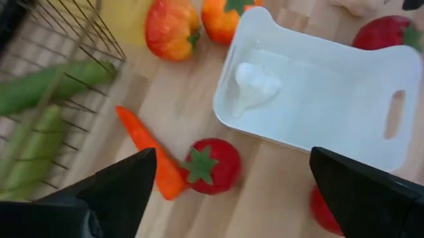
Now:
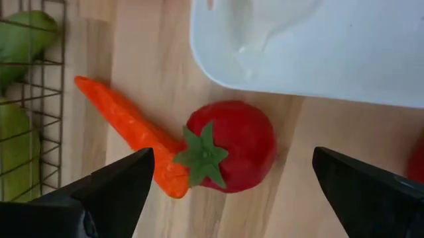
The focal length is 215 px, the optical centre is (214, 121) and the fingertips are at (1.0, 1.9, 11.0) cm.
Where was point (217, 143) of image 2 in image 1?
[212, 155]
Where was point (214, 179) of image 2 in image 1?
[205, 179]
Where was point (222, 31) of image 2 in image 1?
[225, 99]
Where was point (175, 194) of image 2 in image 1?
[168, 196]
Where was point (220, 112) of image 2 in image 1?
[214, 141]
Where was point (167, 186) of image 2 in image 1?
[164, 190]
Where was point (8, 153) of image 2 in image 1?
[33, 143]
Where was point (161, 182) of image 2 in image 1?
[160, 187]
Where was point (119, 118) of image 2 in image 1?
[139, 138]
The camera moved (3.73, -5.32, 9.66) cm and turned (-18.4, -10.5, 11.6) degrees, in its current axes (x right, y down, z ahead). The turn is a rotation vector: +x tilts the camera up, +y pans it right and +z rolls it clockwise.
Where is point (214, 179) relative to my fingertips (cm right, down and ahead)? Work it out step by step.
Same point in image 1: (205, 179)
Lens distortion: small
Corrected for the turn = (205, 179) rotated by (18.4, 10.5, -11.6) degrees = (249, 106)
Parallax in y = 106 - 179 = -73 px
Pixels from centre = 106 - 121 = -15 px
Depth = (focal length × move down - pixels from centre × move ahead) / parallax = (215 × (-5.32) - (-15) × 9.66) / (-73) = (-1143.8 - (-144.9)) / (-73) = -998.9 / (-73) = 13.7 cm
Right of the camera = (x - centre x) × depth / focal length = (214 - 214) × 13.7 / 215 = 0.0 cm
Down from the camera = (y - centre y) × depth / focal length = (179 - 121) × 13.7 / 215 = 3.7 cm
Offset = (right, down, depth) - fingertips = (0.0, 3.7, 13.7) - (1.0, 1.9, 11.0) = (-1.0, 1.8, 2.7) cm
Would closing now pinch that exact spot? no
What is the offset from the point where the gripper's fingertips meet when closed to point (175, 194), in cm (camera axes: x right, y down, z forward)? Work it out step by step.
Same point in image 1: (168, 196)
Lens distortion: small
Corrected for the turn = (168, 196) rotated by (18.4, 10.5, -11.6) degrees = (218, 127)
Parallax in y = 127 - 194 = -67 px
Pixels from centre = 127 - 121 = 6 px
Depth = (focal length × move down - pixels from centre × move ahead) / parallax = (215 × (-5.32) - 6 × 9.66) / (-67) = (-1143.8 - 57.96) / (-67) = -1201.76 / (-67) = 17.9 cm
Right of the camera = (x - centre x) × depth / focal length = (175 - 214) × 17.9 / 215 = -3.2 cm
Down from the camera = (y - centre y) × depth / focal length = (194 - 121) × 17.9 / 215 = 6.1 cm
Offset = (right, down, depth) - fingertips = (-3.2, 6.1, 17.9) - (1.0, 1.9, 11.0) = (-4.2, 4.2, 6.9) cm
Would closing now pinch that exact spot? no
